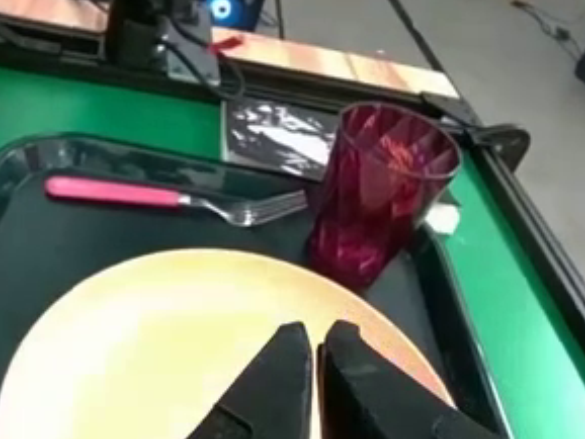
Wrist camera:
1. The spot at column 245, row 51 is how far from the camera?
A. 49.2 centimetres B. 99.3 centimetres C. 69.9 centimetres
C. 69.9 centimetres
2. Find the depth of the spot at column 563, row 130.
A. 287.2 centimetres B. 506.6 centimetres
A. 287.2 centimetres
3. Depth comparison between the spot at column 411, row 7 and the spot at column 114, row 73: which is farther?
A. the spot at column 411, row 7 B. the spot at column 114, row 73
A. the spot at column 411, row 7
4. Check whether the spot at column 209, row 88 lies at a greater depth than the spot at column 381, row 336.
A. No B. Yes
B. Yes
